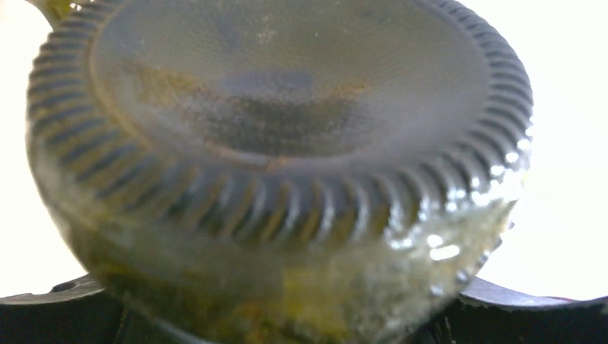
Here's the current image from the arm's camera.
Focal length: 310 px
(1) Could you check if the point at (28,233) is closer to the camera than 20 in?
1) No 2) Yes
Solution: 2)
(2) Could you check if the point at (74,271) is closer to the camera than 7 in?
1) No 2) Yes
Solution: 1)
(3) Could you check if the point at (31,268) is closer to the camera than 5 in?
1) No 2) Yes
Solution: 1)
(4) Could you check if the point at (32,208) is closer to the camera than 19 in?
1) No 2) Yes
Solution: 2)
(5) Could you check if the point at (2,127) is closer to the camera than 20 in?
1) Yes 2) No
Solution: 1)
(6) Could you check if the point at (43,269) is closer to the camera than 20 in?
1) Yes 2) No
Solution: 1)
